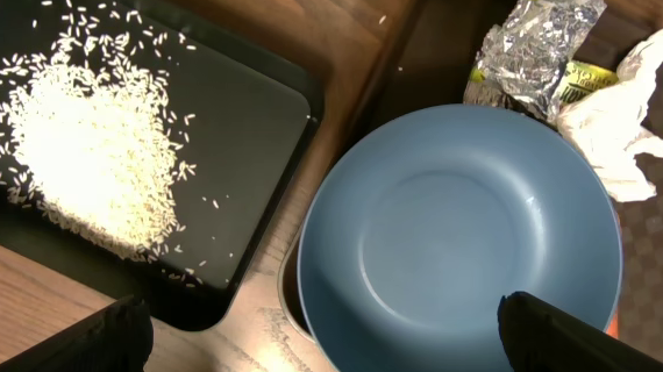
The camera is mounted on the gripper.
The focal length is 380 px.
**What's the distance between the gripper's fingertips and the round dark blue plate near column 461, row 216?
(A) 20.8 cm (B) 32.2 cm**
(A)

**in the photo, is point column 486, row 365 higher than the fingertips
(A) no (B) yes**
(A)

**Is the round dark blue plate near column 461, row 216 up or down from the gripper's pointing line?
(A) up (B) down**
(B)

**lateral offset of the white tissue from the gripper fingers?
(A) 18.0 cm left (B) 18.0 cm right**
(B)

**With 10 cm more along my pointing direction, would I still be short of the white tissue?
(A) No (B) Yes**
(B)

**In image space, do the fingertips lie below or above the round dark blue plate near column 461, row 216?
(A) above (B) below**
(B)

